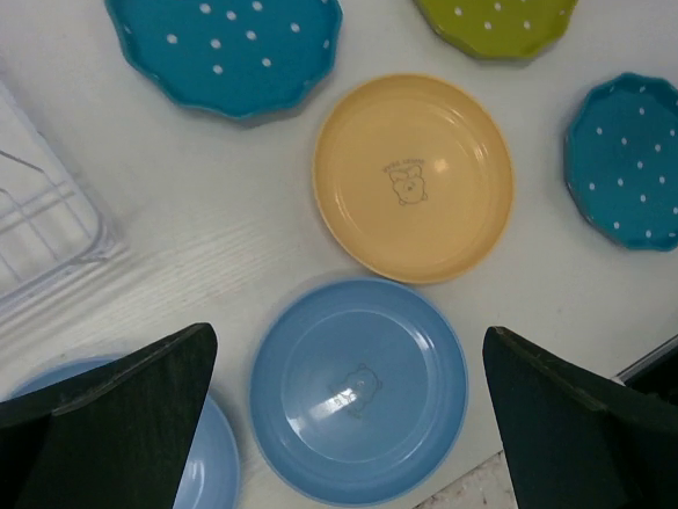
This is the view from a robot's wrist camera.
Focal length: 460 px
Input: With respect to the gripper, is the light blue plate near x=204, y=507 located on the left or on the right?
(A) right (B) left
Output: (B) left
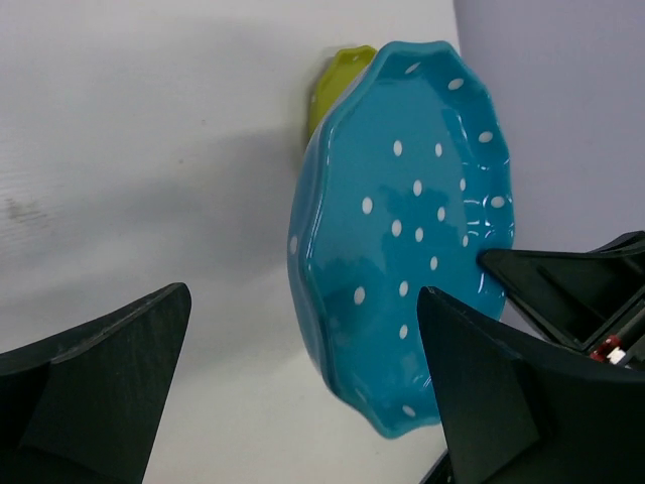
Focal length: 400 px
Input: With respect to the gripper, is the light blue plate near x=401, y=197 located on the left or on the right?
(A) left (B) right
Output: (B) right
